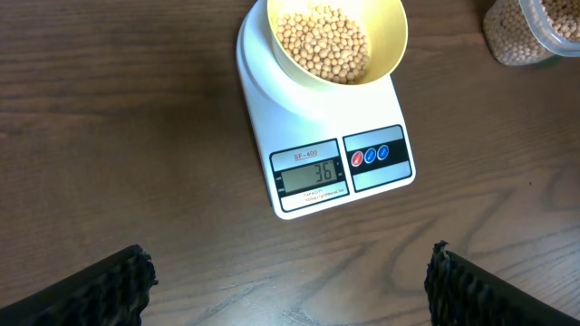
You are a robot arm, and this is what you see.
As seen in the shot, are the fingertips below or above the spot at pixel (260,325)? above
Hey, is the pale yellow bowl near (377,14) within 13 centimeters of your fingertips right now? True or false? false
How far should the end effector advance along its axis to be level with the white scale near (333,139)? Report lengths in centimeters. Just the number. 19.0
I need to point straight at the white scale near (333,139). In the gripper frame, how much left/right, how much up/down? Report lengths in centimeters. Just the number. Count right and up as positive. (3.9, -3.0)
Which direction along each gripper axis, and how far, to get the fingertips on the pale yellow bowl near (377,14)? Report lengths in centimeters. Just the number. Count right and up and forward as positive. (7.8, 7.7, 22.8)
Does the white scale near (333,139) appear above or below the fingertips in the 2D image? above
